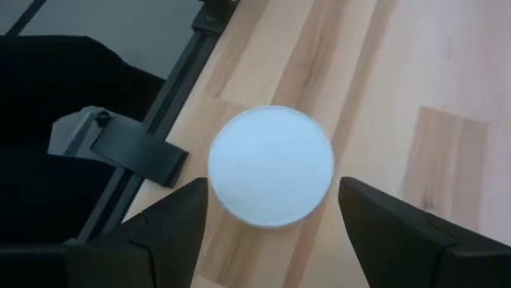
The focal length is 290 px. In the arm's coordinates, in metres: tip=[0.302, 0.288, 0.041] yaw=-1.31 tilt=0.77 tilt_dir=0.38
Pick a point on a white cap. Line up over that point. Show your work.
White cap: at (270, 165)
Going straight down, the gripper lands at: (274, 187)
Offset right in the image ~ -0.001 m
Offset up in the image ~ 0.008 m
Image right, in the arm's axes = (cos(yaw), sin(yaw)) = (cos(-1.31), sin(-1.31)) = (0.258, -0.966)
Image up, in the arm's axes = (-sin(yaw), cos(yaw)) = (0.966, 0.258)
Move = offset right * image right + offset up * image up = -0.001 * (0.258, -0.966) + 0.008 * (0.966, 0.258) = (0.007, 0.003) m
New position = tip + move = (0.302, 0.288) + (0.007, 0.003) = (0.309, 0.291) m
Distance to move = sqrt(0.007**2 + 0.003**2) = 0.008 m
Already lined up (within 0.02 m)? 0.008 < 0.02, so yes
